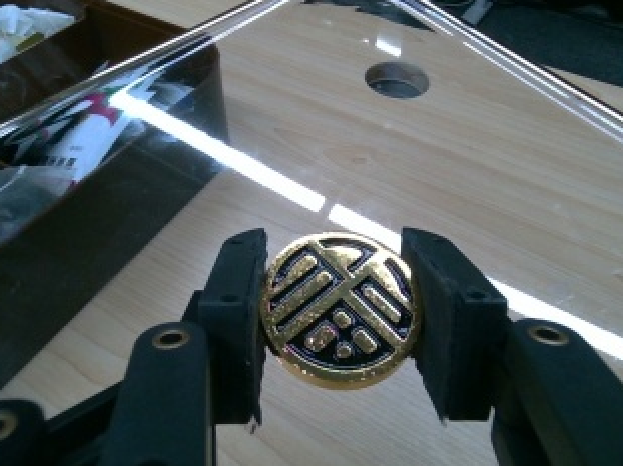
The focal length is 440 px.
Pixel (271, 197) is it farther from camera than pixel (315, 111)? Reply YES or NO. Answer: NO.
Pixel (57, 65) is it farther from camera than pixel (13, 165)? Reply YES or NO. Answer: YES.
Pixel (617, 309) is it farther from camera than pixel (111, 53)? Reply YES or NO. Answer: NO.
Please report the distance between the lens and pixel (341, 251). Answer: About 3.6 inches.
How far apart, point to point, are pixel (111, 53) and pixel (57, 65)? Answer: My estimate is 1.5 inches.
